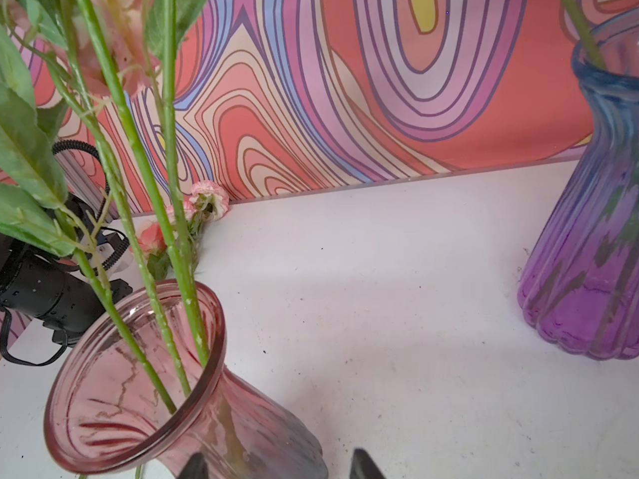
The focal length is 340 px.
The way the pink vase @ <110, 422> must go, vertically in the frame, to land at the purple-blue vase @ <619, 256> is up.
The purple-blue vase @ <619, 256> is out of line with the gripper, and to fix that it must be moved in the image to the left.
Horizontally in the image, the purple-blue vase @ <619, 256> is, relative to the pink vase @ <110, 422>, to the right.
